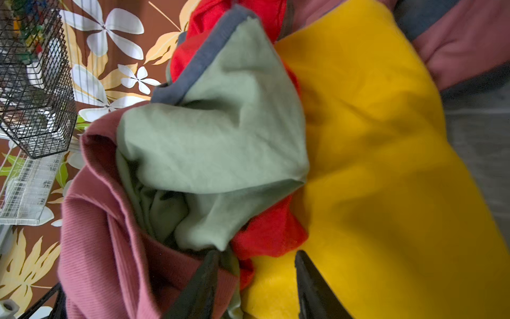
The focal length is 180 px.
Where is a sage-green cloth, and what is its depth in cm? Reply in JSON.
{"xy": [211, 155], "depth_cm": 10.4}
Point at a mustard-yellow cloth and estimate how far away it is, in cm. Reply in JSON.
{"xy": [404, 246], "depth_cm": 8.8}
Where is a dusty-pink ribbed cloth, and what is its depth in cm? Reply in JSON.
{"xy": [124, 277], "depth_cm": 11.4}
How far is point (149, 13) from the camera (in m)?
0.34
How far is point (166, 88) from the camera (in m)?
0.14
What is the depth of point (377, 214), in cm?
9.5
